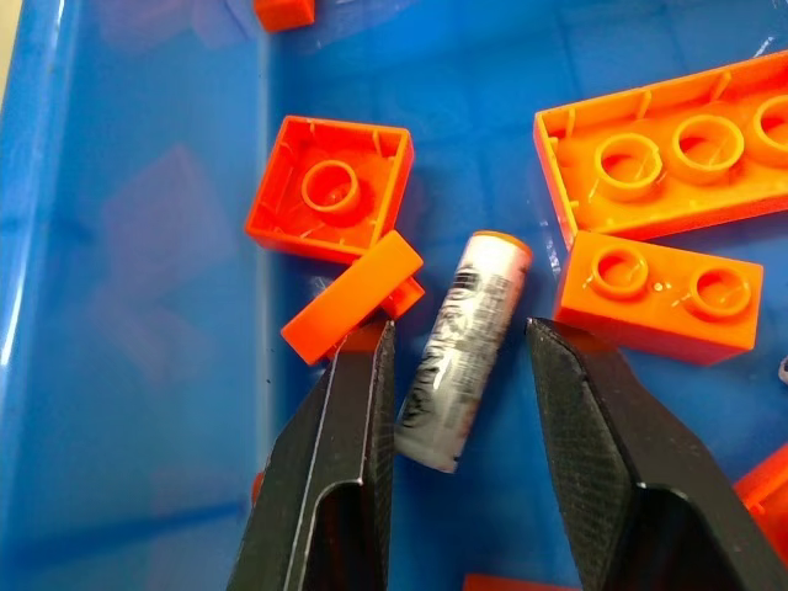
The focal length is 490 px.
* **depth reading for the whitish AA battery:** 0.100 m.
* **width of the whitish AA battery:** 0.014 m.
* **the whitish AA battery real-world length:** 0.050 m.
